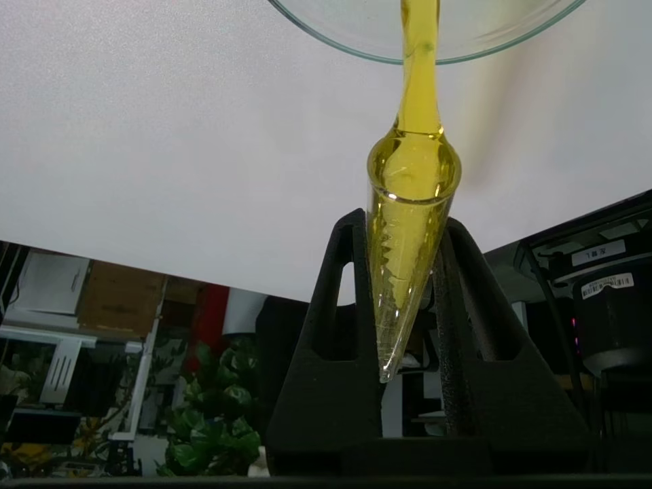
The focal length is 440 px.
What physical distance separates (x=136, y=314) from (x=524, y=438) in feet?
8.093

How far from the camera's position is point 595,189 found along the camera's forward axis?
24.1 cm

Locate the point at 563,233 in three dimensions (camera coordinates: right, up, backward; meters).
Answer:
(0.171, 0.008, -0.301)

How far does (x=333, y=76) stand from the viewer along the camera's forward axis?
0.598 ft

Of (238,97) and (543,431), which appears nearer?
(543,431)

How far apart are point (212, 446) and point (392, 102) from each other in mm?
2189

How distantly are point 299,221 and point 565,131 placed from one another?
0.587 feet

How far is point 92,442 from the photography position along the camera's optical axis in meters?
2.581

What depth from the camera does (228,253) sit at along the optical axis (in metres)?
0.381

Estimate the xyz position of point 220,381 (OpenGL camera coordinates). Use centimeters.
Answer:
(-49.9, -65.3, -214.4)

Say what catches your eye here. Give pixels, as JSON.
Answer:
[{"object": "yellow stream", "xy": [418, 74]}]

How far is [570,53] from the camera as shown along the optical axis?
6.20 inches

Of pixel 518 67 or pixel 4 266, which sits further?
pixel 4 266

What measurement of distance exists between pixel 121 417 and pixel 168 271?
2630 mm

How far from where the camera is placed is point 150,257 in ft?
1.340

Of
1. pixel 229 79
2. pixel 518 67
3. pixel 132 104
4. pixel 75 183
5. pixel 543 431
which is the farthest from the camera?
pixel 75 183

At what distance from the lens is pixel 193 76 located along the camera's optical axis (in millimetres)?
191

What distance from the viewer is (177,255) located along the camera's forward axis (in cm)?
39.5
